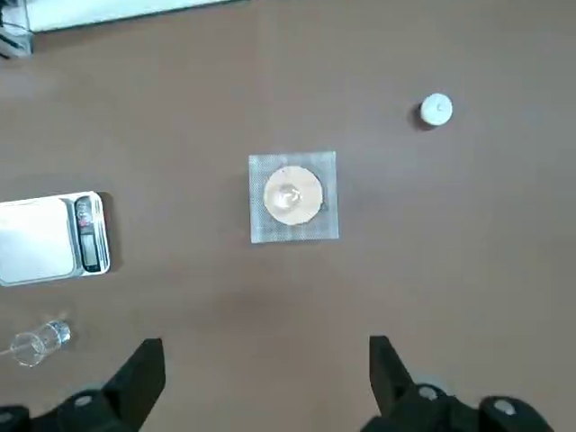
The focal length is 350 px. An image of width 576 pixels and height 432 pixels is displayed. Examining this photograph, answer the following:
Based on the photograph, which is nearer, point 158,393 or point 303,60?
point 158,393

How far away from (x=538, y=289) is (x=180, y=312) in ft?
2.116

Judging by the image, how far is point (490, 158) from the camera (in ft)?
1.992

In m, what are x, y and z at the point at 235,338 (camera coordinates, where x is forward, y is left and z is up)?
(0.639, 0.099, -0.223)

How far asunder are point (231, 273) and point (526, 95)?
0.605 metres

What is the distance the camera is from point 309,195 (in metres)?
0.497

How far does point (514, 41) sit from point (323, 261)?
50.5 centimetres

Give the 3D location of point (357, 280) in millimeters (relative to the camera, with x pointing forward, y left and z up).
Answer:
(626, -123, -113)

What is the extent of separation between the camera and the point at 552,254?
0.609 m

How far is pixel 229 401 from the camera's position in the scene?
0.645m

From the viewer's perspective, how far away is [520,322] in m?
0.616

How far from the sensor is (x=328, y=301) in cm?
63.0

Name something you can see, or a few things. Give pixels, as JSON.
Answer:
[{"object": "beaker", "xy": [36, 342]}]

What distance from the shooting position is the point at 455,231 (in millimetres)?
615

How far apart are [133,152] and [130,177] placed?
0.046 meters

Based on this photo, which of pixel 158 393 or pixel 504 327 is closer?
pixel 158 393

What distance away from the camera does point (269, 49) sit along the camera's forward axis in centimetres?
61.7

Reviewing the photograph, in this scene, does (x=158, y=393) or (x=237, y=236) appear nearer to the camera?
(x=158, y=393)
